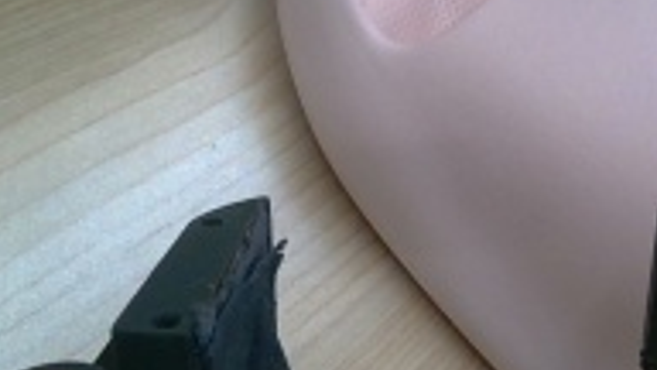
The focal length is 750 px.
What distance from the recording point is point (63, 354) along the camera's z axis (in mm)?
149

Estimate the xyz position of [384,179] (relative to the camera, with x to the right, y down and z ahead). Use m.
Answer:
(0.013, -0.001, 0.167)

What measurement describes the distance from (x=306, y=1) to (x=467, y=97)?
45 millimetres

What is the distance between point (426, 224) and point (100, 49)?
0.284 feet

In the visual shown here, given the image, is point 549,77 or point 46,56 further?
point 46,56

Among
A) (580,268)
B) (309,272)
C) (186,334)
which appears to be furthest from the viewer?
(309,272)

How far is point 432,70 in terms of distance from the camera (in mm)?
158

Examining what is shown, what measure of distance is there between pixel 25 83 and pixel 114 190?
1.22 inches

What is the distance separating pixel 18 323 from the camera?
149mm

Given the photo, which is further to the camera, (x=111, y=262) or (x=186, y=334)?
(x=111, y=262)

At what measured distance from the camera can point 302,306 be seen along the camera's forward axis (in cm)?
16.9

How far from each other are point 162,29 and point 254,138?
0.117 feet

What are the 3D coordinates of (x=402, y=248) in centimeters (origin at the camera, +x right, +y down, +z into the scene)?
(1.7, 1.5, 17.1)

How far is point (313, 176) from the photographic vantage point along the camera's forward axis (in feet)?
0.607

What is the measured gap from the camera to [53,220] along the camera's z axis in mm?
160

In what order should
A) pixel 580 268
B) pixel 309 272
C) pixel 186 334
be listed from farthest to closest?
1. pixel 309 272
2. pixel 580 268
3. pixel 186 334

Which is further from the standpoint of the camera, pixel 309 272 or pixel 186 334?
pixel 309 272

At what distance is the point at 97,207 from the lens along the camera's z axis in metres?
0.165

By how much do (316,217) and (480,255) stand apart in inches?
1.67

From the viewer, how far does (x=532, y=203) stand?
15.0 cm

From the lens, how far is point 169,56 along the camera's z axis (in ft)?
0.612

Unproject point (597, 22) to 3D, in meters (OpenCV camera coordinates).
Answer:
(0.056, -0.034, 0.153)

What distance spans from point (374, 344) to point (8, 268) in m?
0.079
